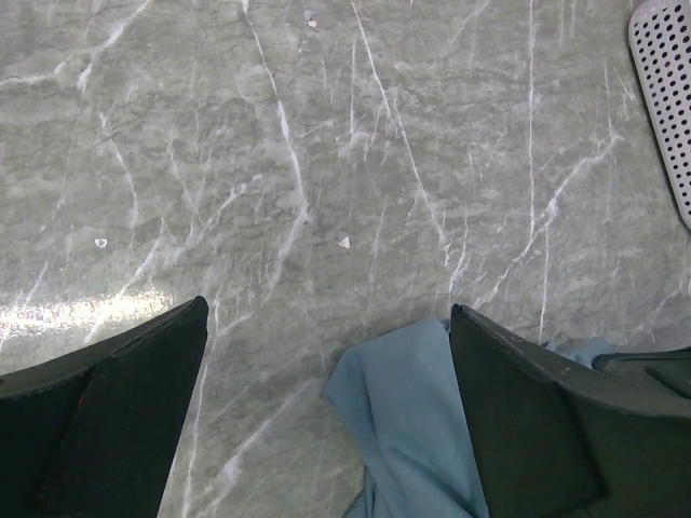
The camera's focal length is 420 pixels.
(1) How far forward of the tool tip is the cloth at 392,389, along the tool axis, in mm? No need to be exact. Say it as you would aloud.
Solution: Thirty-nine millimetres
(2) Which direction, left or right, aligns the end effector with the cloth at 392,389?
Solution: Right
